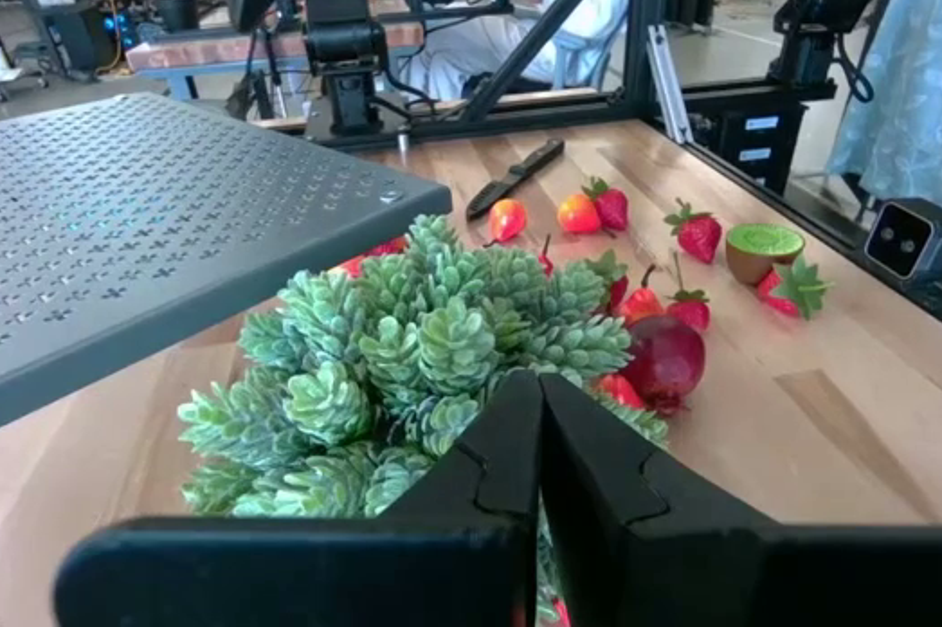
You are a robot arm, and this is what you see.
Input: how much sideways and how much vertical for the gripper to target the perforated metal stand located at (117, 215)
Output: 16.6 cm to the left; 0.9 cm up.
